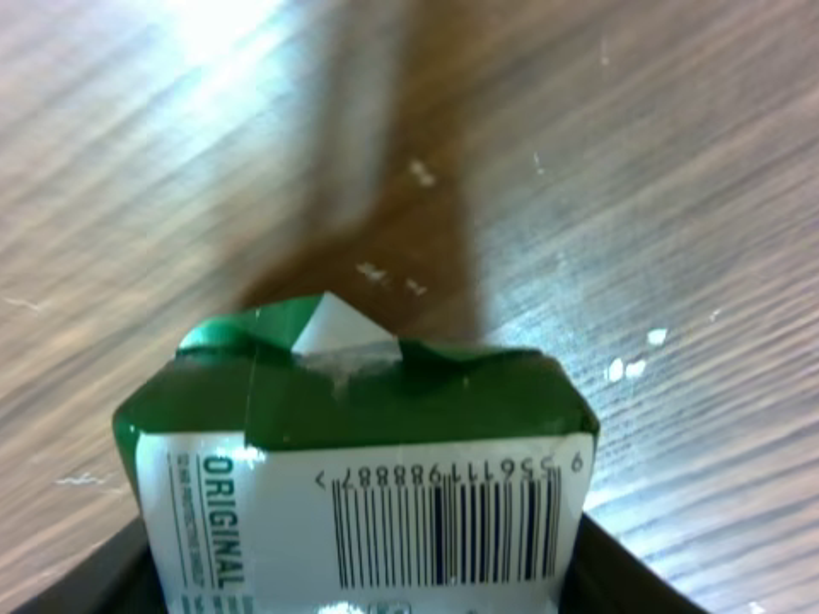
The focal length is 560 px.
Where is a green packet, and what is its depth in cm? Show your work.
Position in the image: (359, 461)
Opposite edges: (121, 454), (592, 454)
Size in pixels = 592 − 121 = 471 px
Actual size ≈ 5.3 cm
Distance from the camera = focal length × actual size ÷ size in pixels = 560 × 5.3 ÷ 471 = 6.3 cm
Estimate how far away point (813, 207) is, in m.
0.094
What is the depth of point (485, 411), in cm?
6.4
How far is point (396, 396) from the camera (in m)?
0.068
